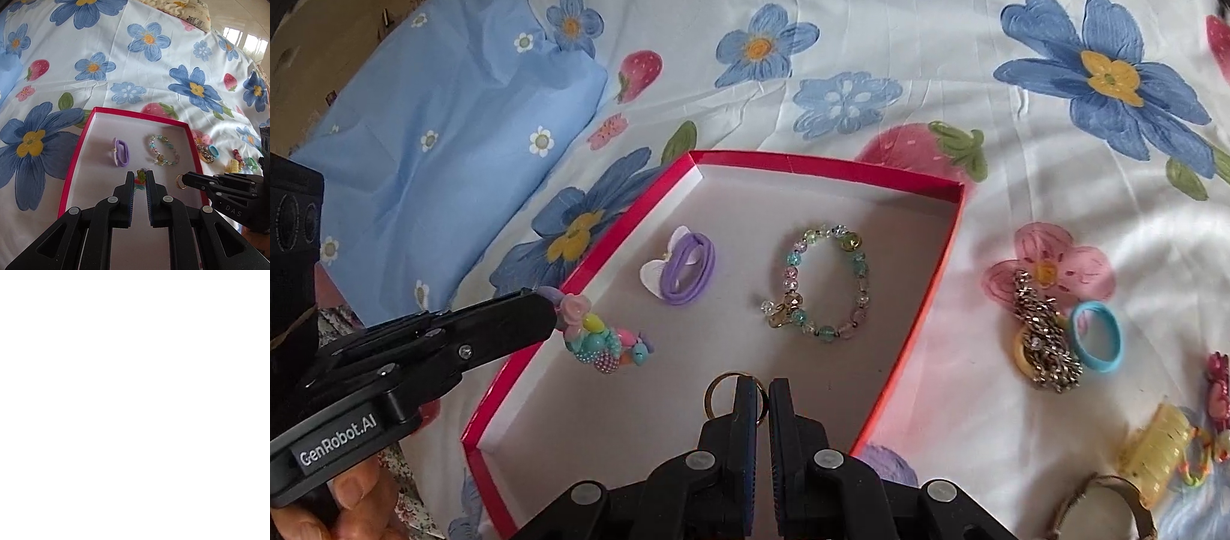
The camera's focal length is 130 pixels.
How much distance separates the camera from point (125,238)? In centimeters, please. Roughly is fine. 13
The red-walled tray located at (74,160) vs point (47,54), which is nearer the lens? red-walled tray located at (74,160)
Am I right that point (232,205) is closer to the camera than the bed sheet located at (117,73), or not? yes
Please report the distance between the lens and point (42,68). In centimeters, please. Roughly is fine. 35
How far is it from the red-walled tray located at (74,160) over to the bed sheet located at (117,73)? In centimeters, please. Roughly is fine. 35
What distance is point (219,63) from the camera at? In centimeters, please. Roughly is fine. 47
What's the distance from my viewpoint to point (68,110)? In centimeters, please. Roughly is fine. 30
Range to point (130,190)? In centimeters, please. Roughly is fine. 9
